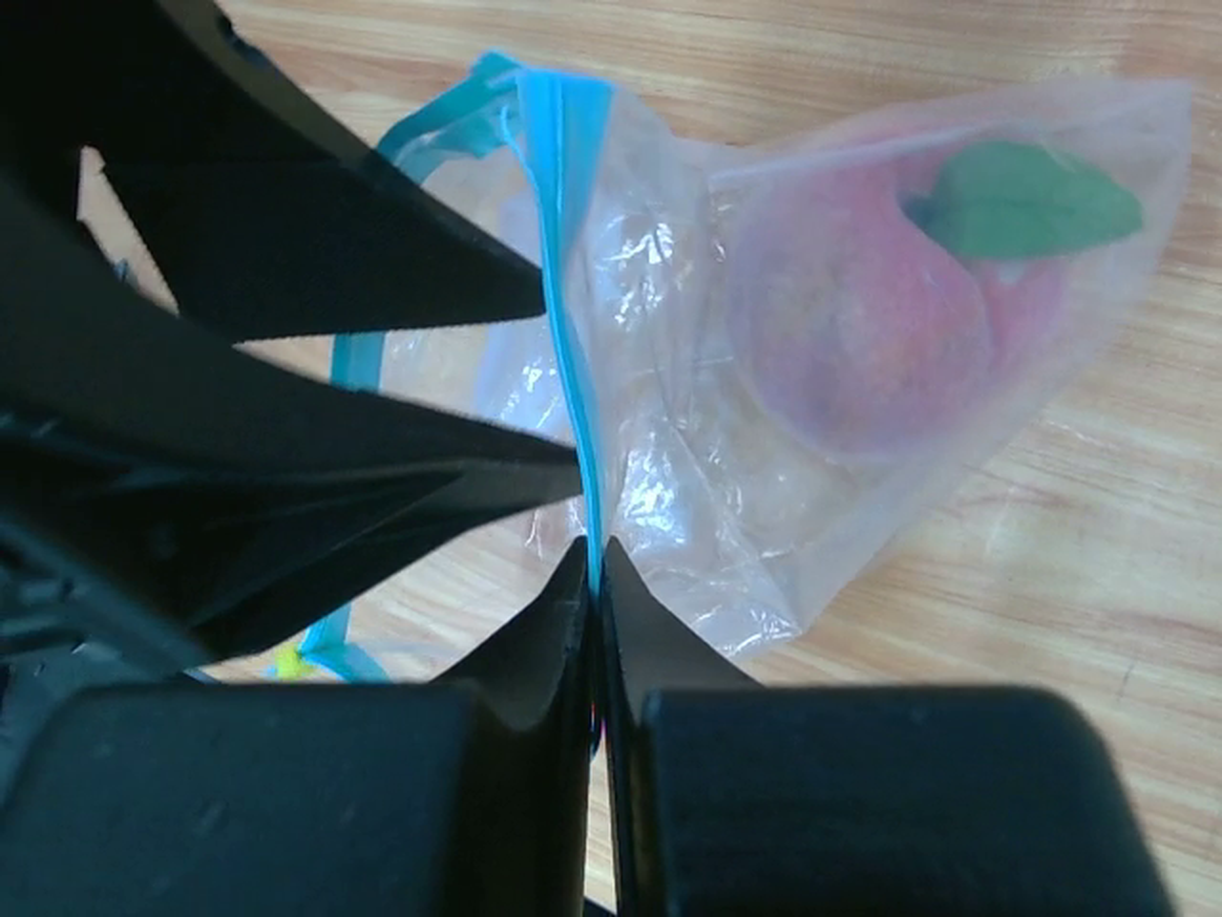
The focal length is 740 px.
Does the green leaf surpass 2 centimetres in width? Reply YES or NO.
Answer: YES
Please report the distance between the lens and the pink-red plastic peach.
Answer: Roughly 20.7 centimetres.
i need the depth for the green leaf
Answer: The depth is 19.0 centimetres.
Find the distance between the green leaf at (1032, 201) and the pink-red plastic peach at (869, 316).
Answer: 4.9 centimetres or so.
